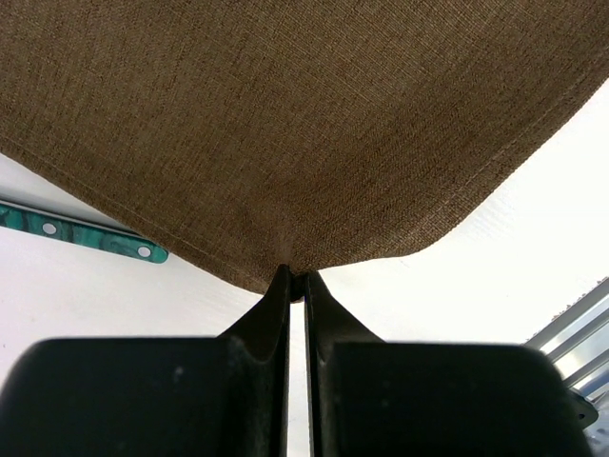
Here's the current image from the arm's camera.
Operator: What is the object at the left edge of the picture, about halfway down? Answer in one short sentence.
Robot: It is a green marbled handle with silver-coloured rivets, probably belonging to a piece of cutlery.
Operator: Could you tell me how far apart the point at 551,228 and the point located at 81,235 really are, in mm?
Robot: 243 millimetres
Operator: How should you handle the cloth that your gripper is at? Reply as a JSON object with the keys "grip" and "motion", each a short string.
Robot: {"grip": "pinch the fabric firmly between the fingertips", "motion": "lift slowly so it doesn't drag nearby items"}
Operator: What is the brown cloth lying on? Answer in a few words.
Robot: A white surface.
